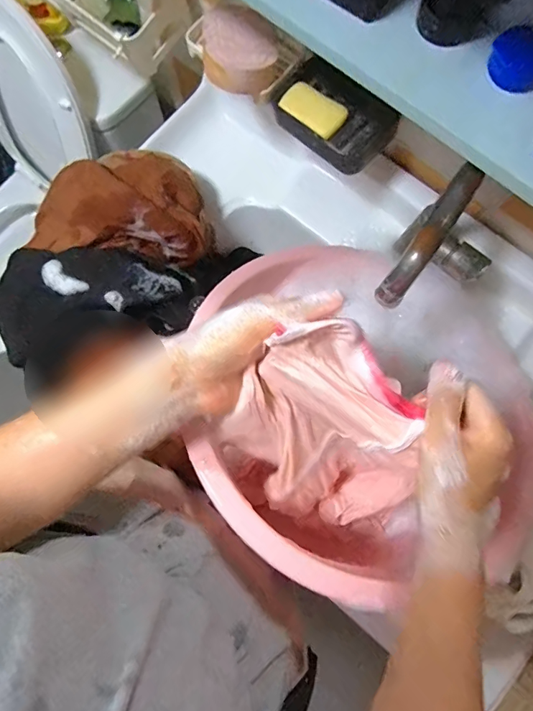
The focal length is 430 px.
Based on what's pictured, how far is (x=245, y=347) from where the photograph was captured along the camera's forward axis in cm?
30.3

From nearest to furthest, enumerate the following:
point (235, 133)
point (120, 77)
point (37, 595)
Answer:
point (37, 595) < point (235, 133) < point (120, 77)

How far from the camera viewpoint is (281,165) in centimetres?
65.2

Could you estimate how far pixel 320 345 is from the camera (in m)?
0.32

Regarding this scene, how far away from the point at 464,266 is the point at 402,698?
440 millimetres

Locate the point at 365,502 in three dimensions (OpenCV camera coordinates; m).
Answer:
(0.102, 0.151, 0.436)

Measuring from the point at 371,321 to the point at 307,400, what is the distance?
26.1 centimetres

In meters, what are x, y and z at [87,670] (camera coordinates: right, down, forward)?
(-0.094, 0.166, 0.225)

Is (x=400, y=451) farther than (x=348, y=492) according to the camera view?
No

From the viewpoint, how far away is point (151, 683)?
0.802ft

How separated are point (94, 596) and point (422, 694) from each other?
0.22 metres

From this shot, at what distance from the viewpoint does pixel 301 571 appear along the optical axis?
0.38 m

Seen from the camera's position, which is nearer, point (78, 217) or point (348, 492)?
point (348, 492)

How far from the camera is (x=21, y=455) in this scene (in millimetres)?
313

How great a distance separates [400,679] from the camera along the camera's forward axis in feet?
0.96

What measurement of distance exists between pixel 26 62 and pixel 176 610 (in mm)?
1000

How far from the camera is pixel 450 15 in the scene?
34.8 centimetres

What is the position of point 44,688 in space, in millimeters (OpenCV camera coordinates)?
(-106, 160, 204)

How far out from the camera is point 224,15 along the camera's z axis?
490 mm

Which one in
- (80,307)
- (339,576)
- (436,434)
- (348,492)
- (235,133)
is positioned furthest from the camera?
(235,133)

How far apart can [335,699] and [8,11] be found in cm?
117.1

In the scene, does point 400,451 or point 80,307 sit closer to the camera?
point 400,451

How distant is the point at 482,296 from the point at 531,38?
0.28m
